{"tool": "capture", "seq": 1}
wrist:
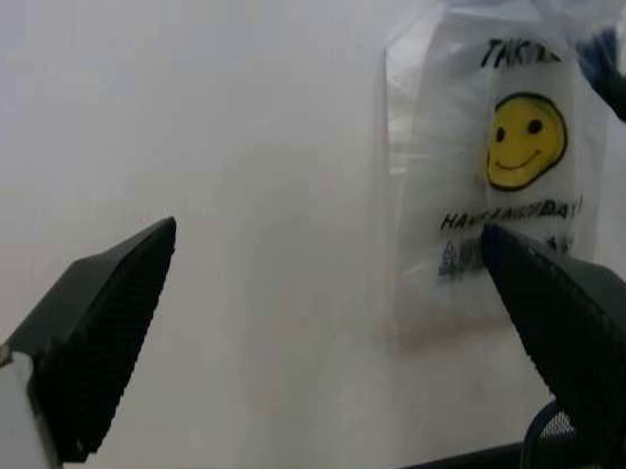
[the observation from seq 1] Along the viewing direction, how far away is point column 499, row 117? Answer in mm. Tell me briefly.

The depth is 456 mm.

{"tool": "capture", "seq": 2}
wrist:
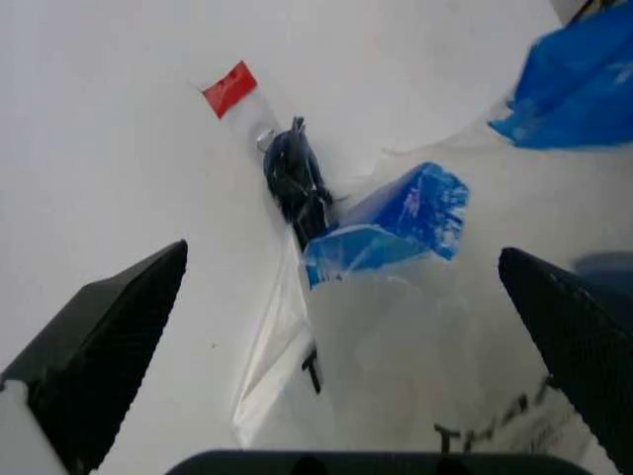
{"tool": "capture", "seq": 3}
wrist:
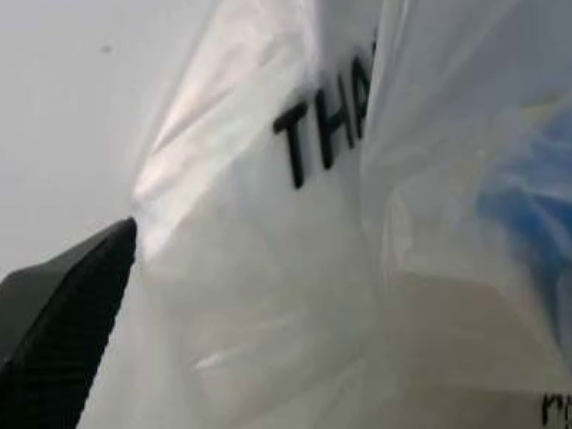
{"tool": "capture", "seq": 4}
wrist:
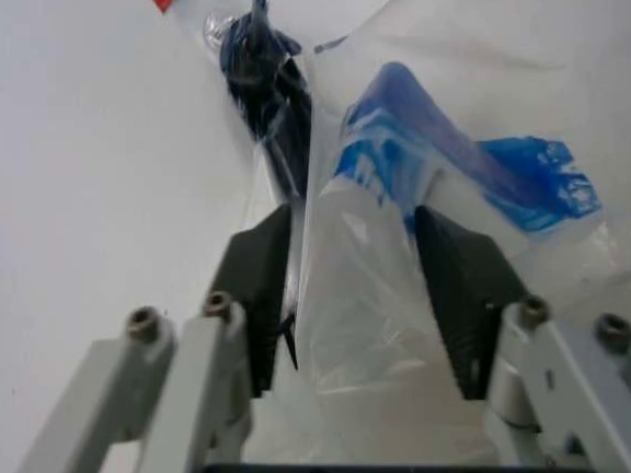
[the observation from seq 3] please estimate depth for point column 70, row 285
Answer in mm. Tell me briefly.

I'd estimate 91 mm.

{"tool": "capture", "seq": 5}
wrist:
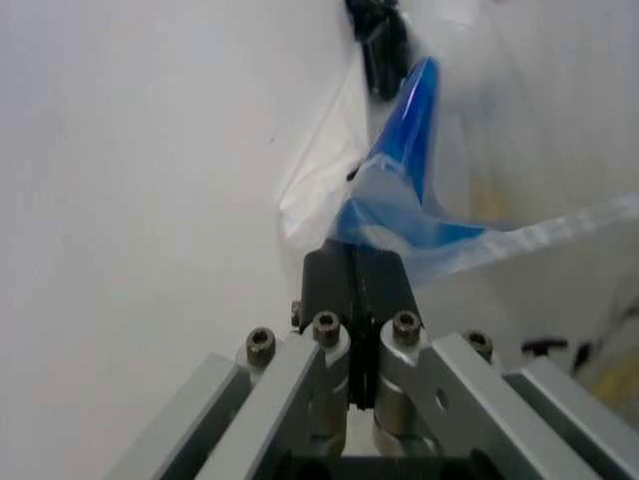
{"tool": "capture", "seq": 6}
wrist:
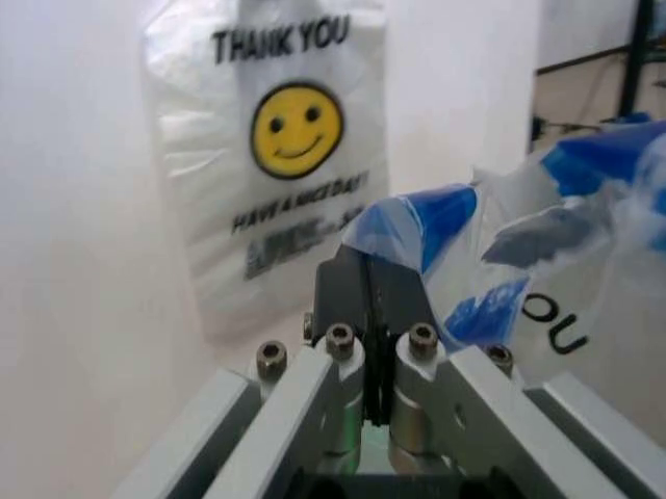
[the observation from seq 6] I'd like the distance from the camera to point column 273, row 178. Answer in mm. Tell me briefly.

Somewhere near 413 mm.

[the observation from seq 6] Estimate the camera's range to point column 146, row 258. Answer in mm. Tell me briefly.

Close to 387 mm.

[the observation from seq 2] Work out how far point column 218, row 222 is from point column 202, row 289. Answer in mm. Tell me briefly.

Approximately 47 mm.

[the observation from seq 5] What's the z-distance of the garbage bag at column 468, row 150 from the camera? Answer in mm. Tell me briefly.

Estimated at 316 mm.

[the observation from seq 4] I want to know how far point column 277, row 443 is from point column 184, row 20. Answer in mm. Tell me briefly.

Roughly 226 mm.

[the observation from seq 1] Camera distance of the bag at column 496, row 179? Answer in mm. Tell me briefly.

I'd say 467 mm.

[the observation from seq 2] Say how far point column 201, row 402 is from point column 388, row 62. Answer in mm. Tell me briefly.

Around 337 mm.

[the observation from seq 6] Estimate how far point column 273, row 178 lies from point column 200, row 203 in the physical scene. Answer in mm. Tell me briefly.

Roughly 88 mm in a straight line.

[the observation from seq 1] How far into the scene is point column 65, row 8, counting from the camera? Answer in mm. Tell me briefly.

It's 380 mm away.

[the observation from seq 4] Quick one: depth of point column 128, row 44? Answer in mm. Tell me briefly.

The depth is 244 mm.

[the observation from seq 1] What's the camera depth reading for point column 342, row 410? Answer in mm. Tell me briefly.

I'd say 528 mm.

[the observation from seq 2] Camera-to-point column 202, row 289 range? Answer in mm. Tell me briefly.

The camera is 277 mm from point column 202, row 289.

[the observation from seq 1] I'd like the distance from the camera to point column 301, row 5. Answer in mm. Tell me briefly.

It's roughly 415 mm from the lens.

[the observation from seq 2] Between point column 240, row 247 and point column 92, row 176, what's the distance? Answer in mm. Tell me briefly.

Estimated: 128 mm.

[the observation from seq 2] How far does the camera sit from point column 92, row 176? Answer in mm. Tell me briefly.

262 mm.

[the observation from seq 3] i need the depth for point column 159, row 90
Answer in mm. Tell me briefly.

It's 203 mm away.

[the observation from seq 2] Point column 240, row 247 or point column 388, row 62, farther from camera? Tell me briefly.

It would be point column 388, row 62.

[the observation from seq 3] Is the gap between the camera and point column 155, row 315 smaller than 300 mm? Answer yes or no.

Yes

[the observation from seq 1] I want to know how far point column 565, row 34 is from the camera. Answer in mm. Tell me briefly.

I'd say 445 mm.

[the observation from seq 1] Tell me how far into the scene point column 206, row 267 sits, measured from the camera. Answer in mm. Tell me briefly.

Close to 460 mm.

